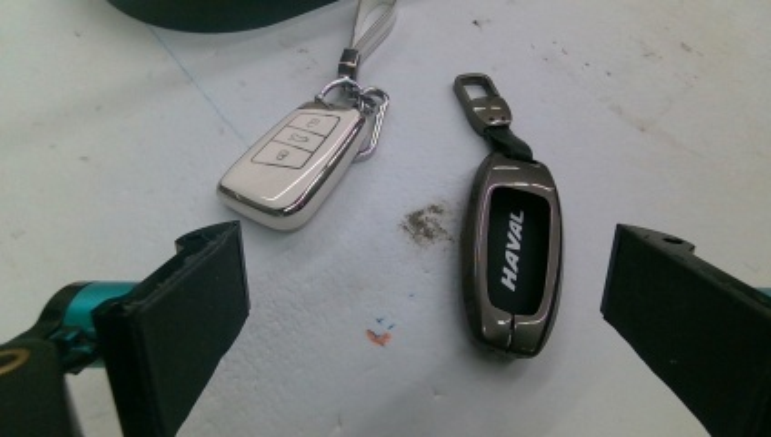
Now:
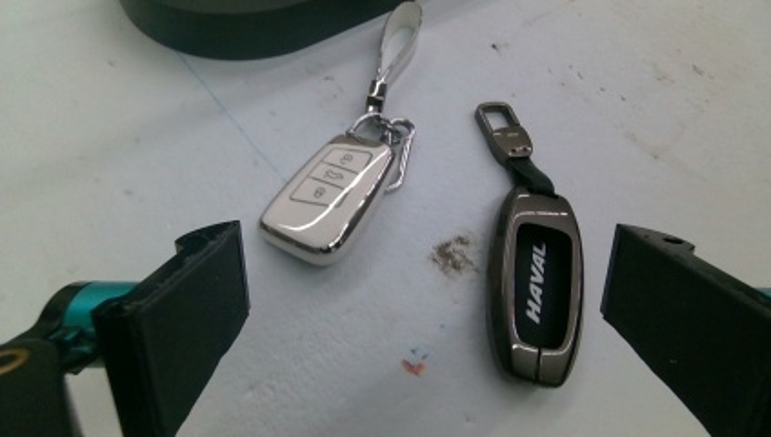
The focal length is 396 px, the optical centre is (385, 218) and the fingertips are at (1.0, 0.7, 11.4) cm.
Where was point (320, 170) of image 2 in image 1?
[285, 133]
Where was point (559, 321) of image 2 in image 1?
[535, 287]
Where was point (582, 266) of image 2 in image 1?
[561, 233]
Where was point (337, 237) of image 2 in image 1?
[299, 199]
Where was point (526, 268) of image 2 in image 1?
[502, 235]
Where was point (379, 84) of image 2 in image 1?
[350, 50]
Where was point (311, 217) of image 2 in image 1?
[273, 179]
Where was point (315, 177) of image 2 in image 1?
[279, 140]
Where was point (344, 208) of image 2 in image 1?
[308, 170]
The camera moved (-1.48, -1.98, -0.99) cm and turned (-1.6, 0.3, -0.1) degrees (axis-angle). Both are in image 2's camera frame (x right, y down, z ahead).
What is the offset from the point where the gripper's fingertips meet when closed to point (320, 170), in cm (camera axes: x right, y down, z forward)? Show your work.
Same point in image 1: (285, 133)
Lens distortion: small
Corrected for the turn = (285, 133) rotated by (1.6, -0.3, 0.1) degrees = (282, 121)
Parallax in y = 121 - 170 = -49 px
Pixels from centre = 121 - 218 = -97 px
Depth = (focal length · move down - pixels from centre · move ahead) / parallax = (396 · (-1.98) - (-97) · (-0.99)) / (-49) = (-784.08 - 96.03) / (-49) = -880.11 / (-49) = 18.0 cm
Right of the camera = (x - centre x) · depth / focal length = (320 - 385) · 18.0 / 396 = -3.0 cm
Down from the camera = (y - centre y) · depth / focal length = (170 - 218) · 18.0 / 396 = -2.2 cm
Offset = (right, down, depth) - fingertips = (-3.0, -2.2, 18.0) - (1.0, 0.7, 11.4) = (-4.0, -2.9, 6.6) cm
Between the fingers? no
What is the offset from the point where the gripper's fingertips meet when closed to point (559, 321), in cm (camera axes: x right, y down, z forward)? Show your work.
Same point in image 1: (535, 287)
Lens distortion: small
Corrected for the turn = (535, 287) rotated by (1.6, -0.3, 0.1) degrees = (532, 276)
Parallax in y = 276 - 321 = -45 px
Pixels from centre = 276 - 218 = 58 px
Depth = (focal length · move down - pixels from centre · move ahead) / parallax = (396 · (-1.98) - 58 · (-0.99)) / (-45) = (-784.08 - (-57.42)) / (-45) = -726.66 / (-45) = 16.1 cm
Right of the camera = (x - centre x) · depth / focal length = (559 - 385) · 16.1 / 396 = 7.1 cm
Down from the camera = (y - centre y) · depth / focal length = (321 - 218) · 16.1 / 396 = 4.2 cm
Offset = (right, down, depth) - fingertips = (7.1, 4.2, 16.1) - (1.0, 0.7, 11.4) = (6.1, 3.5, 4.7) cm
Between the fingers? no
